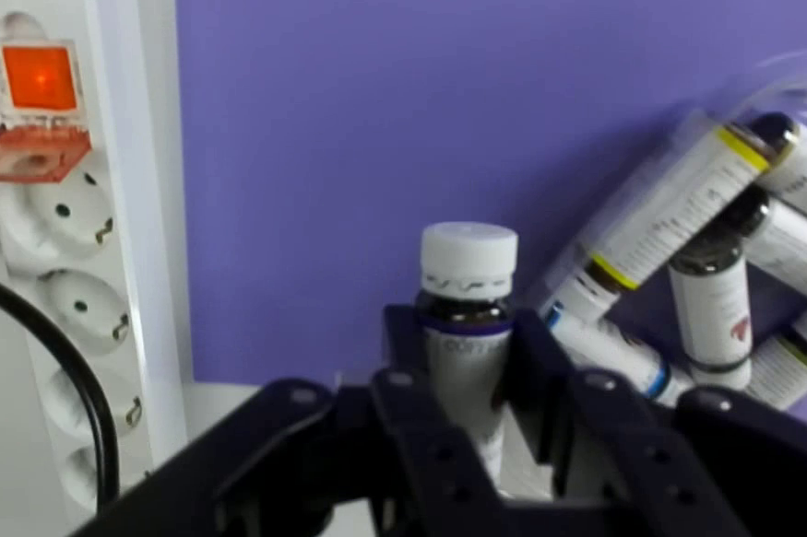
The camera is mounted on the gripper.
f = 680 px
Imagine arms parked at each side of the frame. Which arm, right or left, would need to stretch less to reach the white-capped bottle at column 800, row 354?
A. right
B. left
A
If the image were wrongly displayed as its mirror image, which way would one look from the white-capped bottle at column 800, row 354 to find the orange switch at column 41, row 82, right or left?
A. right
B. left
A
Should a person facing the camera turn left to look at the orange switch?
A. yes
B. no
B
